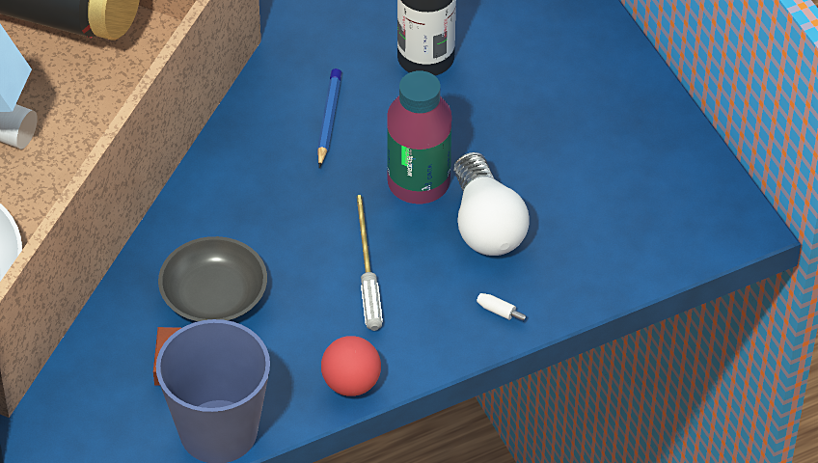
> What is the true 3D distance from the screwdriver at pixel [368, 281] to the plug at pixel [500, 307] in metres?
About 0.10 m.
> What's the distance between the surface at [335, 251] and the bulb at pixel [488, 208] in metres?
About 0.12 m.
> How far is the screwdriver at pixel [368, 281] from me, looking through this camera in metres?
About 2.11 m.
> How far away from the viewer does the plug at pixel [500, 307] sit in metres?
About 2.10 m.
